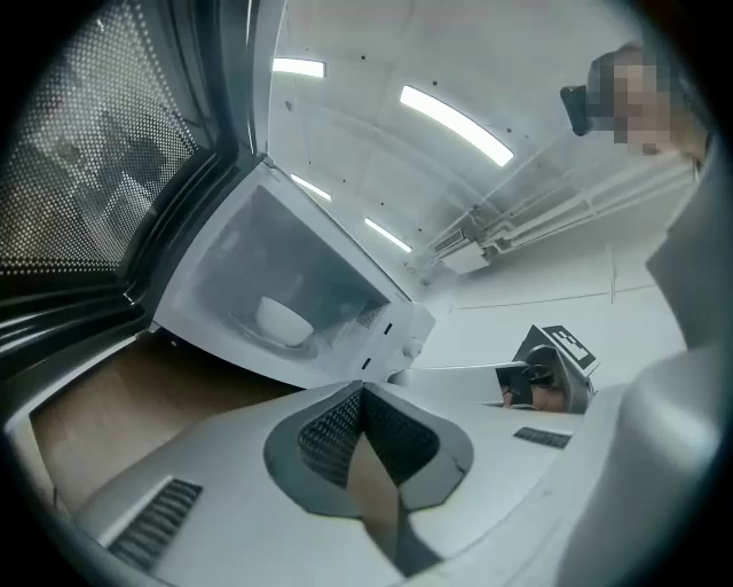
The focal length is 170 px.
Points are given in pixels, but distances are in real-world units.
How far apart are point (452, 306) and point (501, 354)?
159.3 centimetres

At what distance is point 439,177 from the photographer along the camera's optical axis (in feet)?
7.316

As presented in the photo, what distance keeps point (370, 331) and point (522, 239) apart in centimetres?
248.2

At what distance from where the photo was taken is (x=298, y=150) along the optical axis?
10.028ft

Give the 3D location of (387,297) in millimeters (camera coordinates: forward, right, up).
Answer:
(310, 39, -4)

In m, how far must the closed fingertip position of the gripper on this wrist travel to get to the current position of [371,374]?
0.226

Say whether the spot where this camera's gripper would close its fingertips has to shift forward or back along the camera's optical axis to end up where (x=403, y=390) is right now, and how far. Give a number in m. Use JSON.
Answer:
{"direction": "back", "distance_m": 0.021}

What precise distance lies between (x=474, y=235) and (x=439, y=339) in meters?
1.905

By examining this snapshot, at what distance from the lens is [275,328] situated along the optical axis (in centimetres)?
22.6

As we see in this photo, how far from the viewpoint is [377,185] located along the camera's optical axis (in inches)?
121.64

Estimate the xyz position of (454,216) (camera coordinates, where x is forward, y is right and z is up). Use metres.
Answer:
(2.744, 1.564, 1.410)

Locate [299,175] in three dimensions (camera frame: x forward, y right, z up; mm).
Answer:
(3694, -1675, 2991)

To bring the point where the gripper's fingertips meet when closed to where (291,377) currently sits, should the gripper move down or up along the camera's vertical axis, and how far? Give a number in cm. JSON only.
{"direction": "down", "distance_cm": 7.3}

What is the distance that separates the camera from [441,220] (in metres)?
3.010

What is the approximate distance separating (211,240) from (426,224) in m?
3.726

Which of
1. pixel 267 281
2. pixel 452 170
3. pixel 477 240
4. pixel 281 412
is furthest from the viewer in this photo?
pixel 477 240

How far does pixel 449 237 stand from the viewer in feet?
9.302

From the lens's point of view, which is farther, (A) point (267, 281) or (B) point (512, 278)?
(B) point (512, 278)

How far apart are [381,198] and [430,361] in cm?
332.0

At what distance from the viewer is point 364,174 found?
3006 millimetres

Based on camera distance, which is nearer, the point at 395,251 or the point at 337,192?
the point at 337,192

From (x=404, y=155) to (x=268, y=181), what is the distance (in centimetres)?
294.9

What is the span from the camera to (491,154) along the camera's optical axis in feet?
3.677

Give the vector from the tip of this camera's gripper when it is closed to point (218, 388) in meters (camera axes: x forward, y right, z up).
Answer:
(0.040, -0.180, -0.055)

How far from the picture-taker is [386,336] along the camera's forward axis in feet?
1.078

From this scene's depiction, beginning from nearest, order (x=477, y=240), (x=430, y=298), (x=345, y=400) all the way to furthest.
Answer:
(x=345, y=400)
(x=477, y=240)
(x=430, y=298)

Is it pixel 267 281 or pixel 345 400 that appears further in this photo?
pixel 267 281
